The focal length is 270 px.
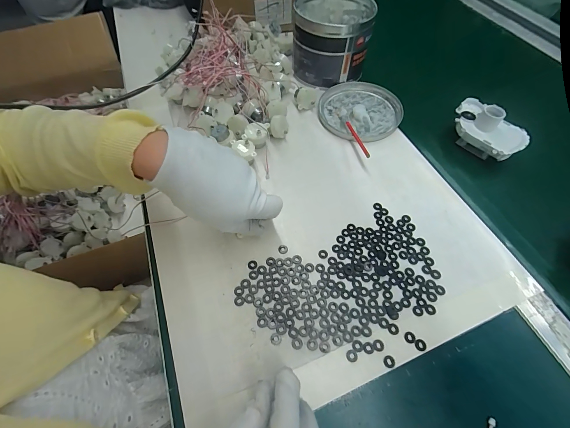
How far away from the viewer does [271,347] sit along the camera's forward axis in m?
0.262

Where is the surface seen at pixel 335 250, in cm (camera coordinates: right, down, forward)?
(5.9, 4.2, 31.6)

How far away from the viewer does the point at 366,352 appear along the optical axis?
0.261 meters

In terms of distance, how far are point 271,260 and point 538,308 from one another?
11.13 inches

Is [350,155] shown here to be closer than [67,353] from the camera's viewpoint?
No

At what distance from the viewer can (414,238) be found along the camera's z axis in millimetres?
324

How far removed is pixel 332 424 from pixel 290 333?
80 millimetres

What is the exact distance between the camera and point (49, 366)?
18.5cm

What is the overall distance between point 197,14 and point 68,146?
0.283 m

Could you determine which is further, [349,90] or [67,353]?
[349,90]

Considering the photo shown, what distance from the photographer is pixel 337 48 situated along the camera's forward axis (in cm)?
41.4

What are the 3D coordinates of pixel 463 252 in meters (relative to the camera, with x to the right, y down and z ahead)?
(0.205, 0.044, 0.312)

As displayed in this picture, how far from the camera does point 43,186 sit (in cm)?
27.4

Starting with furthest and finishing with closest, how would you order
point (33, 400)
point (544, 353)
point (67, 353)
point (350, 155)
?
point (350, 155) → point (544, 353) → point (67, 353) → point (33, 400)

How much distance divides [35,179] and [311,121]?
349 mm

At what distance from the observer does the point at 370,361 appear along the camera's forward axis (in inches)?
10.10

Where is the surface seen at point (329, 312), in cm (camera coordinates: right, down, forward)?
(4.6, 10.1, 27.9)

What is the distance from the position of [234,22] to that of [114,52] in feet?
0.969

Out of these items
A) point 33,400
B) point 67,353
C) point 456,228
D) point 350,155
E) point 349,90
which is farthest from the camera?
point 349,90

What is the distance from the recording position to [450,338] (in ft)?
0.876

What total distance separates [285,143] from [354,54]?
0.596 feet

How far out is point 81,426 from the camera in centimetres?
18.4

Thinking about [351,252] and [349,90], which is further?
[349,90]
